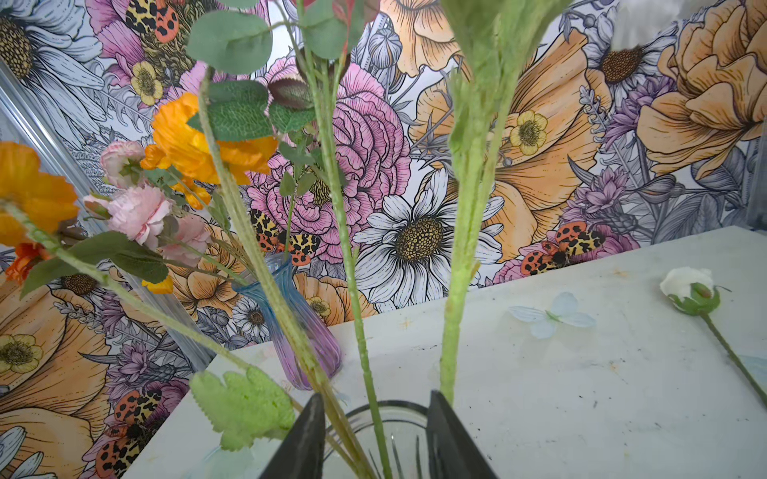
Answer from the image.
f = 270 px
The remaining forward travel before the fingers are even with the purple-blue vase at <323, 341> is 12in.
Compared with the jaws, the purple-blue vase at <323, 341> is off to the left.
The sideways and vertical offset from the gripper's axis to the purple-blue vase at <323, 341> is 4in left and 10in down.
